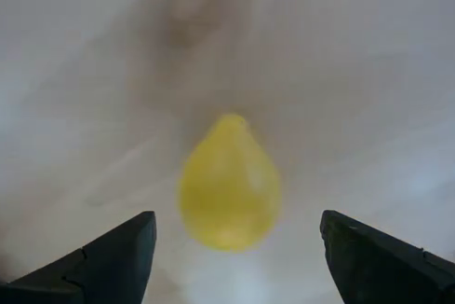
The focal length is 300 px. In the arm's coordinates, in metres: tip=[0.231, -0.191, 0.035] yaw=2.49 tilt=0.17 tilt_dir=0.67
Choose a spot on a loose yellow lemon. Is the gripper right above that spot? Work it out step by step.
Loose yellow lemon: pixel (228, 183)
Where the gripper would land: (227, 171)
Gap right in the image: about 0.000 m
Gap up in the image: about -0.005 m
Image right, in the arm's axes = (cos(yaw), sin(yaw)) = (cos(2.49), sin(2.49)) = (-0.795, 0.606)
Image up, in the arm's axes = (-sin(yaw), cos(yaw)) = (-0.606, -0.795)
Move = gap right * image right + gap up * image up = 0.000 * (-0.795, 0.606) + (-0.005) * (-0.606, -0.795) = (0.003, 0.004) m
New position = tip + move = (0.231, -0.191) + (0.003, 0.004) = (0.234, -0.187) m
Distance to move = sqrt(0.003^2 + 0.004^2) = 0.005 m
Lined up (within 0.02 m)? 0.005 < 0.02, so yes
